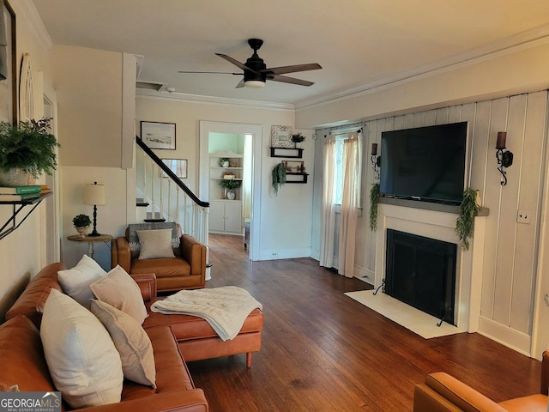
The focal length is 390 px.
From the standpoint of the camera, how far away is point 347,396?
2623 millimetres

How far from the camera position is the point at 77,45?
365cm

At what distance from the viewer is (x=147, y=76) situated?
185 inches

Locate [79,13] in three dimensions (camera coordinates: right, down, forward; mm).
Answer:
(-1449, -1430, 2877)

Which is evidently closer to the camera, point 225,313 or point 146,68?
point 225,313

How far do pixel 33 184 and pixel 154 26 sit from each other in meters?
1.76

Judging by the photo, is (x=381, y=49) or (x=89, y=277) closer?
(x=89, y=277)

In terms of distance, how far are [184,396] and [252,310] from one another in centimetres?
137

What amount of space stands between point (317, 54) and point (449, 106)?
4.93ft

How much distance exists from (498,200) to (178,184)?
3769 mm

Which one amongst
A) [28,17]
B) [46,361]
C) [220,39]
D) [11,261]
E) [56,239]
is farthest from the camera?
[56,239]

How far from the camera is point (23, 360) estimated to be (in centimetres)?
142

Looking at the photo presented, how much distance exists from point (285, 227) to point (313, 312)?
8.74 ft

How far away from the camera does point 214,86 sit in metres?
5.15

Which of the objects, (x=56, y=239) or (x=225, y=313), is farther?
(x=56, y=239)

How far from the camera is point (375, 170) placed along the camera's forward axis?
203 inches

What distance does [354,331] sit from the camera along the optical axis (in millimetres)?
3713

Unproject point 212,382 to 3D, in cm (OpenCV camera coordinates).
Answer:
(-44, 125, 274)

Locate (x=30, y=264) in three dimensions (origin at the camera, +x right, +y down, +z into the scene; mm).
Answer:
(-1751, 422, 2779)

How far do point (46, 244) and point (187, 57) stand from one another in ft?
7.48

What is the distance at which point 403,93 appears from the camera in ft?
14.0

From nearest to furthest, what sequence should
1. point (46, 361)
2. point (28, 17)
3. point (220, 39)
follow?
point (46, 361) → point (28, 17) → point (220, 39)

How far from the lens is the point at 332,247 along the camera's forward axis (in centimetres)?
611
